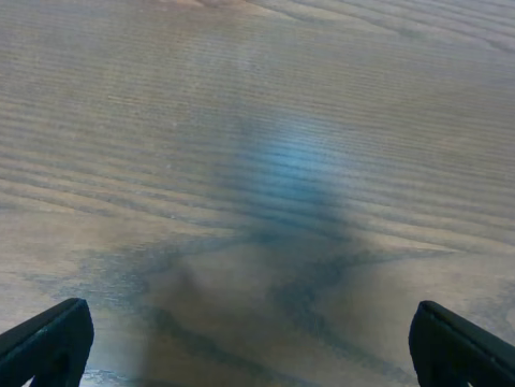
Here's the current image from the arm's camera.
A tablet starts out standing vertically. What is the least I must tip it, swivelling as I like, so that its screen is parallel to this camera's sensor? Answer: 64 degrees.
